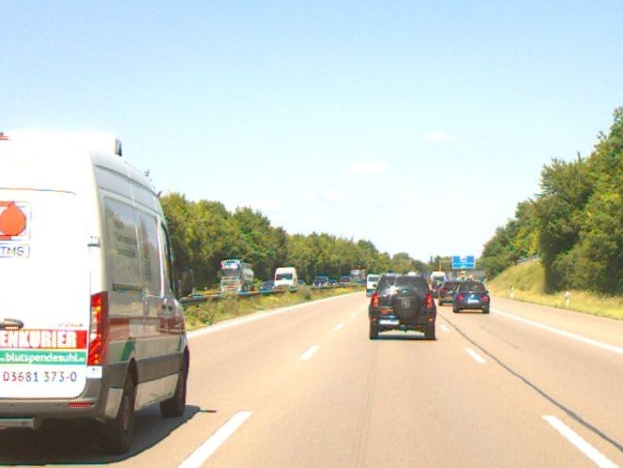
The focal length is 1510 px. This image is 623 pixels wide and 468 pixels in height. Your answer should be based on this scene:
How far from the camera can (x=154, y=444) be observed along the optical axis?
14184 mm

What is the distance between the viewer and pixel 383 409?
59.3ft

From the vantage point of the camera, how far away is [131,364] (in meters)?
13.3

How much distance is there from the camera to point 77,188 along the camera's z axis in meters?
11.5

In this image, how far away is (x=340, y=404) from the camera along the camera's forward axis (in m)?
18.8

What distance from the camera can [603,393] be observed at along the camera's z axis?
21.0m

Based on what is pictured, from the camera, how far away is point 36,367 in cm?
1087

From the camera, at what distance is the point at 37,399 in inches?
436

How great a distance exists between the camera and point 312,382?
74.2 feet
